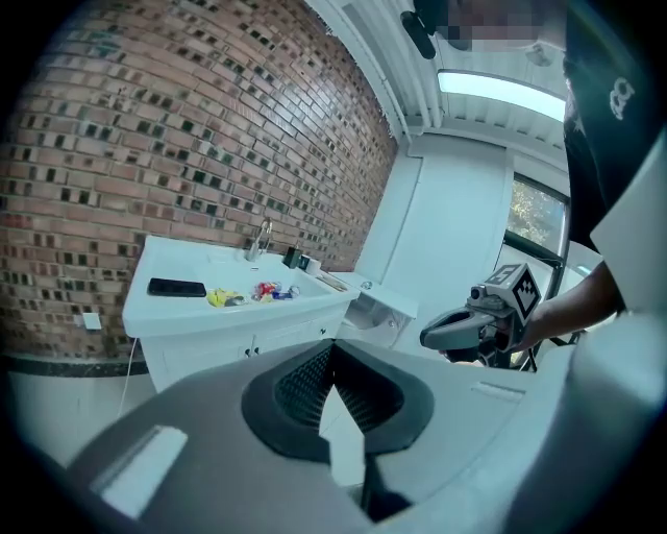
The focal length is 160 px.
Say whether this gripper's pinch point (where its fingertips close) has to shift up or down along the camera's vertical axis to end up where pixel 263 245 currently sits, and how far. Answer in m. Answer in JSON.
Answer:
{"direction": "up", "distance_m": 0.160}

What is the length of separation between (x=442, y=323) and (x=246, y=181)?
901mm

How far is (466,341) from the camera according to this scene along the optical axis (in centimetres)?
15.2

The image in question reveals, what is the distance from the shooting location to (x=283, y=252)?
1033 millimetres

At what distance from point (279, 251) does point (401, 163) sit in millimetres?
1822

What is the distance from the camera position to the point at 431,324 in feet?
0.657

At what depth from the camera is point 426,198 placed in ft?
4.953

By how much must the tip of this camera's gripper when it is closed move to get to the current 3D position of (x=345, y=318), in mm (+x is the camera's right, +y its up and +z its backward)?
(97, -425, -1221)

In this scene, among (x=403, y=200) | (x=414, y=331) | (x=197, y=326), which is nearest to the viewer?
(x=197, y=326)

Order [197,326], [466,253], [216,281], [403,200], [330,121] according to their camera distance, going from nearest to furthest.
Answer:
[197,326] < [216,281] < [330,121] < [466,253] < [403,200]

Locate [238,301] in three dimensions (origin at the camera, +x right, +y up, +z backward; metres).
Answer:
(-0.382, -0.153, -0.568)

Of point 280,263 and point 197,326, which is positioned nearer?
point 197,326

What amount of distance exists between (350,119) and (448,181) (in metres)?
1.216

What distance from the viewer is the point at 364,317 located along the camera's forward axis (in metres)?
1.465

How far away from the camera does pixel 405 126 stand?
133.3 centimetres

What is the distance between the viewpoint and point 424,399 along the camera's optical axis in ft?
0.141

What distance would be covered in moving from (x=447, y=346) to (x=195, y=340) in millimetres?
542

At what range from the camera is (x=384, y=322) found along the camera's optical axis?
4.044 feet

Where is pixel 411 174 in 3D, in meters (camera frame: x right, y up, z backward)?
(0.925, 1.065, -1.619)

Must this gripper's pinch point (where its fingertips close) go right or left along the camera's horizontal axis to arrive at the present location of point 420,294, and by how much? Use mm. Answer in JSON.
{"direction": "right", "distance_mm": 893}

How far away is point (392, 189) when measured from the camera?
5.723 feet

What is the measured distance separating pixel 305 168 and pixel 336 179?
312mm

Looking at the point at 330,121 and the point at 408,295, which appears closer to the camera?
the point at 330,121

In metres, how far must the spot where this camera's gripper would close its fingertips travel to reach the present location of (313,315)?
0.634

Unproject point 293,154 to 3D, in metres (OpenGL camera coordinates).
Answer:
(-0.231, 0.631, -0.790)

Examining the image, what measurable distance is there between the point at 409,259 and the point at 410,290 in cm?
33.3

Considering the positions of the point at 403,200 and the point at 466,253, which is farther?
the point at 403,200
